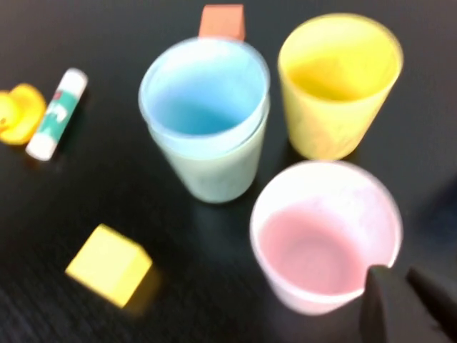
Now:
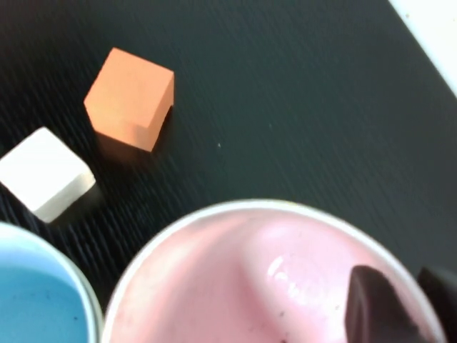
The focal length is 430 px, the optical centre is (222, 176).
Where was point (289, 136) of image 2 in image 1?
hidden
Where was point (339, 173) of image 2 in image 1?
hidden
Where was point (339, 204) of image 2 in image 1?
hidden
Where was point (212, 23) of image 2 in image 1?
out of view
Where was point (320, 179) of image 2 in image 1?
hidden
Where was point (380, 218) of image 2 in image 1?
hidden
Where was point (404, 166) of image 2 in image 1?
[397, 27]
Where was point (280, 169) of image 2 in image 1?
hidden
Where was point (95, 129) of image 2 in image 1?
hidden
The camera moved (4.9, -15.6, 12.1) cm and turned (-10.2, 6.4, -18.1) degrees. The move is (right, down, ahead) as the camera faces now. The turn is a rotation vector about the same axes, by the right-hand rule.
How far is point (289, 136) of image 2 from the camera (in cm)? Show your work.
Match in image 1: hidden, so can't triangulate
Estimated depth ≈ 27.8 cm
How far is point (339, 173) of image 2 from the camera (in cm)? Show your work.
Match in image 1: hidden, so can't triangulate
Estimated depth ≈ 27.4 cm
